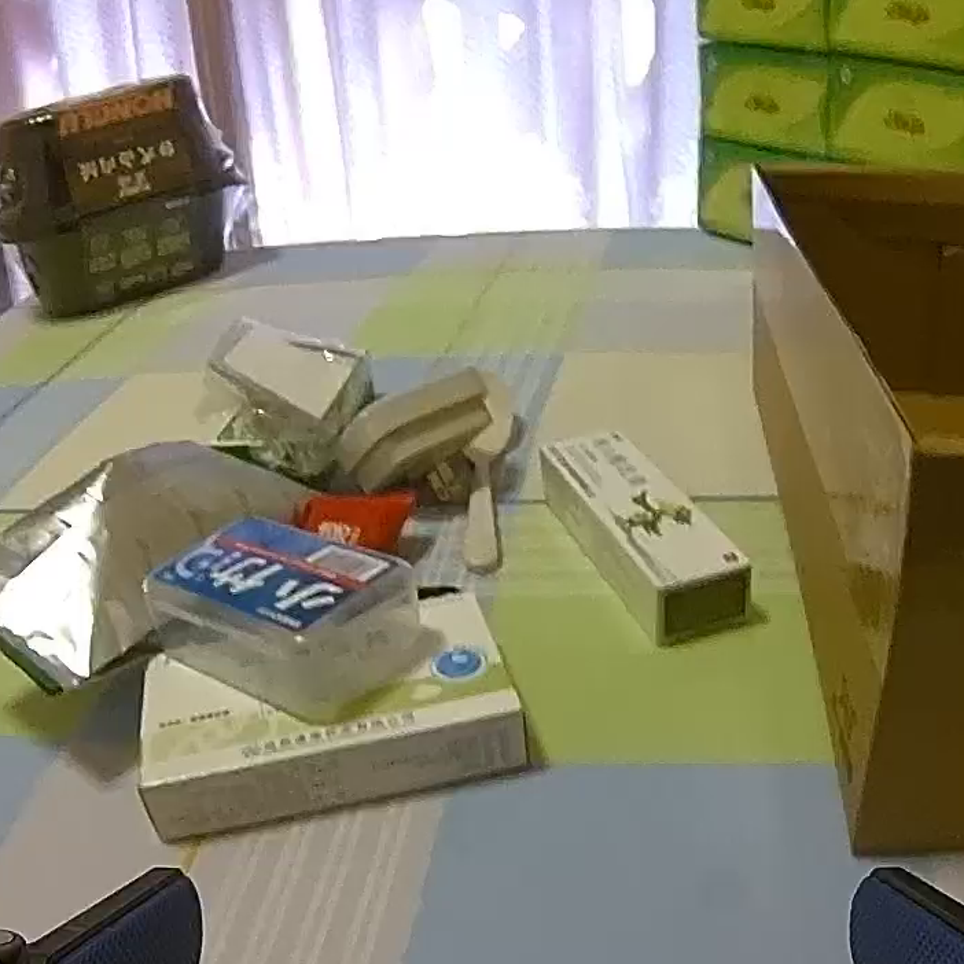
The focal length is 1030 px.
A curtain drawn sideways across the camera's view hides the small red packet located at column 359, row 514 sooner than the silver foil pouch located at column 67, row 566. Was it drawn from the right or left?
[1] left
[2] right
2

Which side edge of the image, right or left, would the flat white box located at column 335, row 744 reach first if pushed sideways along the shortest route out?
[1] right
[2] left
2

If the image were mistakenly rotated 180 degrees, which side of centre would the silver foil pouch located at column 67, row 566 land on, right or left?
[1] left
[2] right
2

